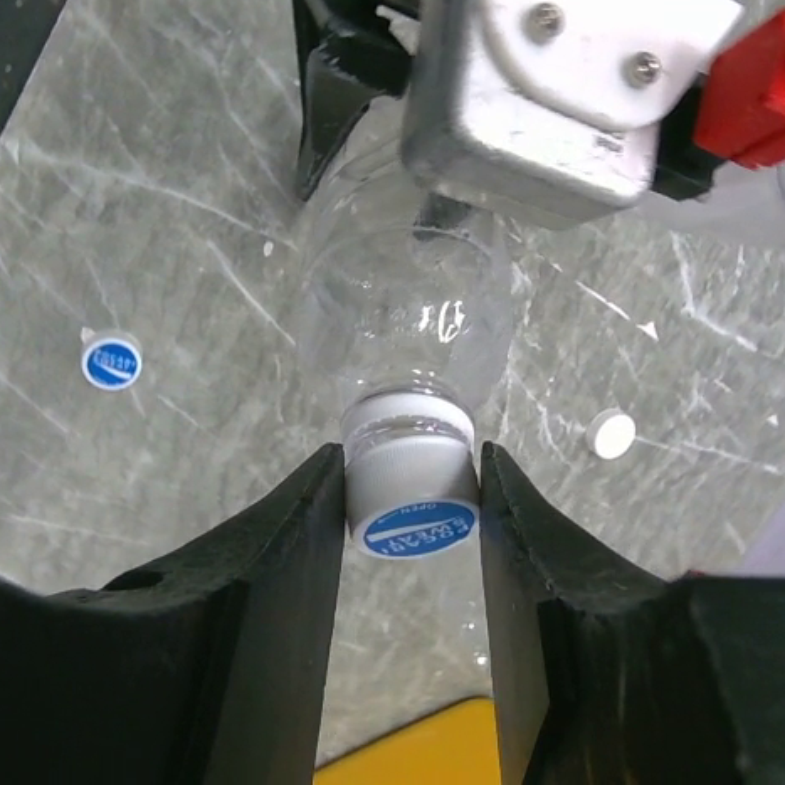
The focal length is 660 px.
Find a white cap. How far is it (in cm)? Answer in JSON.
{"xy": [412, 486], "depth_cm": 13.5}
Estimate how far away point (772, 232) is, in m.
0.272
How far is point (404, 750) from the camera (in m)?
0.539
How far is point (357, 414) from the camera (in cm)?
15.1
